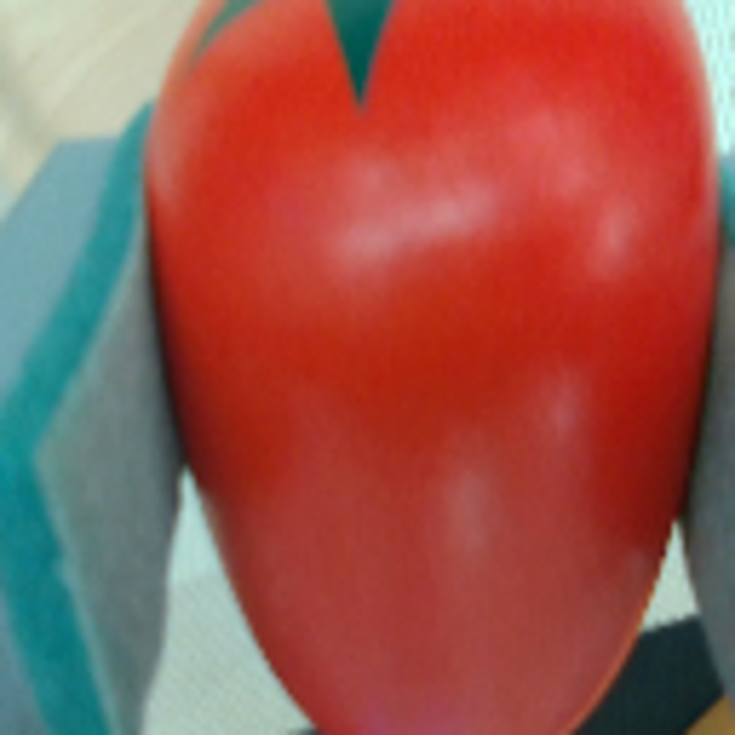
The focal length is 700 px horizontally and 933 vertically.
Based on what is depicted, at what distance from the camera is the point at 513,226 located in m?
0.051

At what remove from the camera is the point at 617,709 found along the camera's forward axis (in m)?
0.199

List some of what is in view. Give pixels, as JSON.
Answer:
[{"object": "tomato", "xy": [433, 376]}]

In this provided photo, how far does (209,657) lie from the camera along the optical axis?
203mm

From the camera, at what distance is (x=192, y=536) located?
0.631 feet

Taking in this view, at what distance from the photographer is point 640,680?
0.639 feet

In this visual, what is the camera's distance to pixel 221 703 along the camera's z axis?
20.7cm

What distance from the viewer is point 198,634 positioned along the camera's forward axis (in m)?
0.201

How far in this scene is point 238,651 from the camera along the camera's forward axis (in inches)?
7.95
